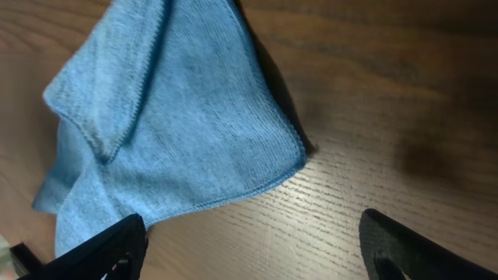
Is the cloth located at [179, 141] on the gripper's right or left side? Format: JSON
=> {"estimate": "left"}
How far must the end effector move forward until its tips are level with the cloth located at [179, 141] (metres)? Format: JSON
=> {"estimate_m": 0.084}
